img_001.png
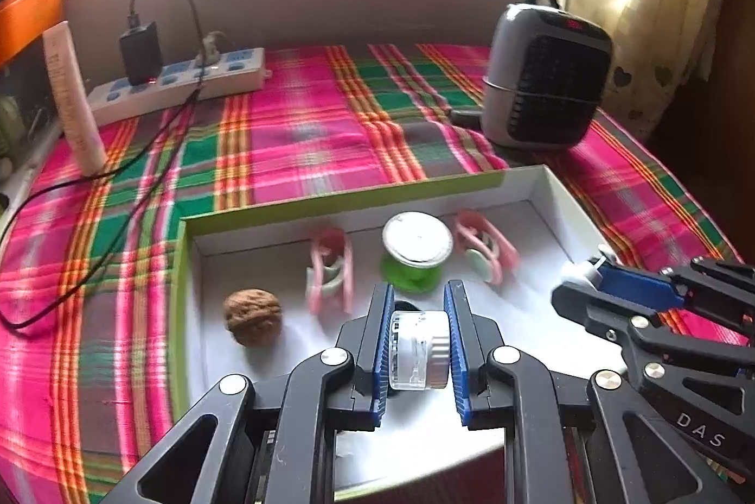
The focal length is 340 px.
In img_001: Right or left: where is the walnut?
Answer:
left
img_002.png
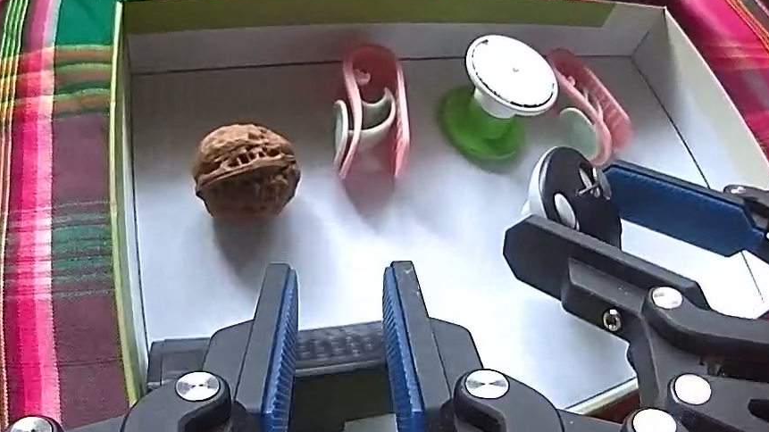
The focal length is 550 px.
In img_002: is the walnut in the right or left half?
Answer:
left
